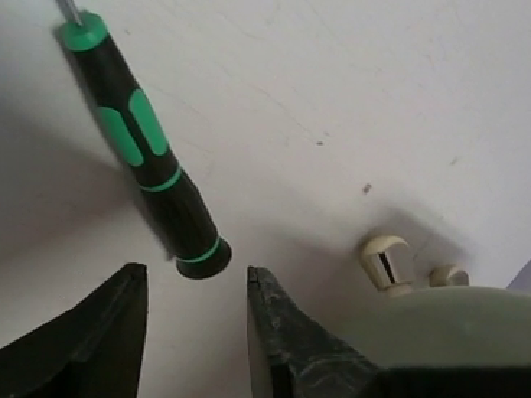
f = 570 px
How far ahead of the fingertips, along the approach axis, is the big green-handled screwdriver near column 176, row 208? 2.6 cm ahead.
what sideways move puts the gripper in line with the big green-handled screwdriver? About 0.6 cm left.
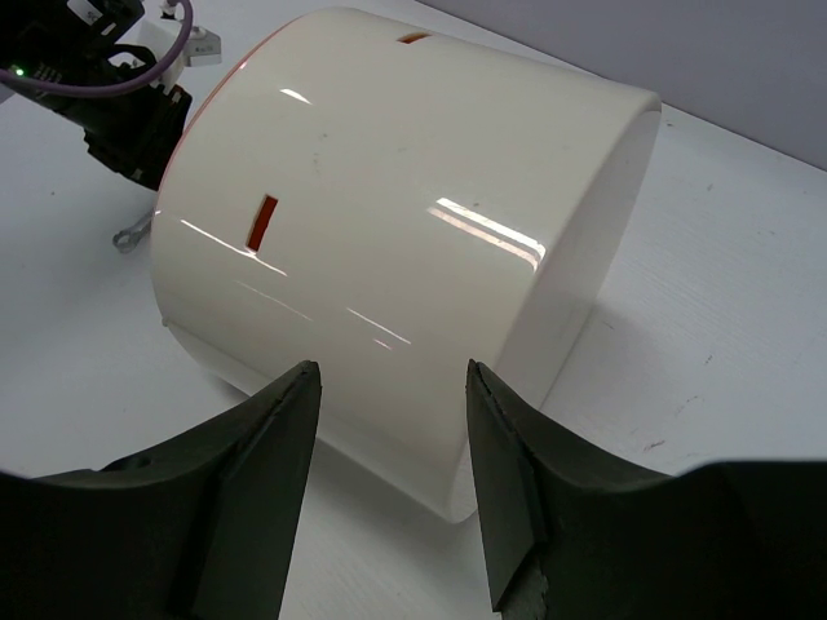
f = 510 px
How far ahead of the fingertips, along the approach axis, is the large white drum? 6.9 cm ahead.
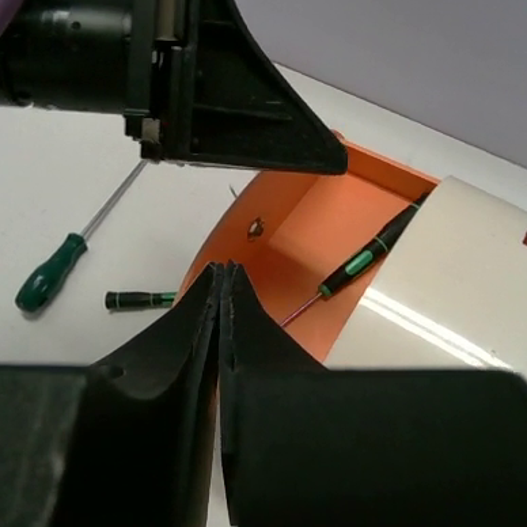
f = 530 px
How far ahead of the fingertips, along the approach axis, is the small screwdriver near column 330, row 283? 10.0 cm ahead.
